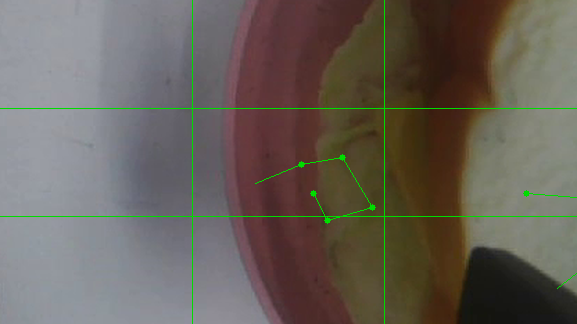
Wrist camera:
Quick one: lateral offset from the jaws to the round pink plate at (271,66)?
0.015 m right
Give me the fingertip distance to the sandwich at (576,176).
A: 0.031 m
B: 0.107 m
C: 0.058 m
B
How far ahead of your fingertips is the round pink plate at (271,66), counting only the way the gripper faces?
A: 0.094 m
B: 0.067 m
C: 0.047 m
A
